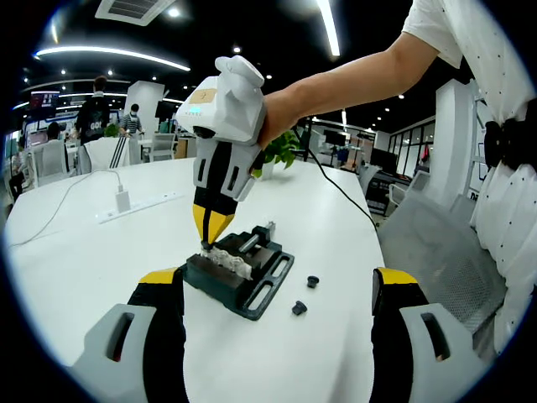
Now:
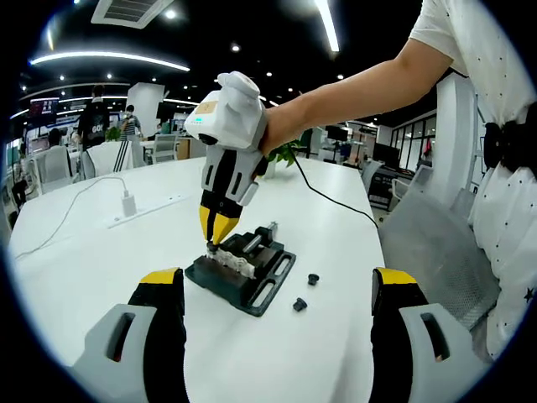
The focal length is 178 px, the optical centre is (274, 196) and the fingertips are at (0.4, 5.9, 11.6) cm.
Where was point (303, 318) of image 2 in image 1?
[302, 321]
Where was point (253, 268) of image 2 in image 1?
[250, 268]
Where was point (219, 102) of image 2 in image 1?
[219, 91]
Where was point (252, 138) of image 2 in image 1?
[253, 131]
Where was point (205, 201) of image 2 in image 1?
[199, 199]
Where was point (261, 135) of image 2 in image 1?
[260, 126]
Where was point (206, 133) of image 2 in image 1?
[203, 126]
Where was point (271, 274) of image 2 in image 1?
[268, 276]
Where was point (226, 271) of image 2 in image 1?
[221, 271]
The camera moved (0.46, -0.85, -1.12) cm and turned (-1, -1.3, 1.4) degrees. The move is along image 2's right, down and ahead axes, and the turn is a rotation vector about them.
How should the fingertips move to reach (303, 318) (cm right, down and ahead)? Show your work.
Same point in image 1: (302, 321)
Lens distortion: too large to triangulate
Depth: about 19.1 cm
Right of the camera: about 3.8 cm
Down from the camera: about 16.1 cm
From the fingertips = (right, down, depth) - fingertips = (3.8, 16.1, 19.1) - (0.4, 5.9, 11.6) = (3.4, 10.2, 7.5) cm
Between the fingers? no
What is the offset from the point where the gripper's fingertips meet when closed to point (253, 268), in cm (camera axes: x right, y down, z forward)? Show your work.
Same point in image 1: (250, 268)
Lens distortion: small
Corrected for the turn = (250, 268) rotated by (1, 1.3, -1.4) degrees = (256, 265)
Parallax in x = 256 - 253 = 3 px, too small to triangulate
Depth: about 21.8 cm
Right of the camera: about -2.7 cm
Down from the camera: about 9.5 cm
From the fingertips = (right, down, depth) - fingertips = (-2.7, 9.5, 21.8) - (0.4, 5.9, 11.6) = (-3.1, 3.6, 10.2) cm
Between the fingers? no
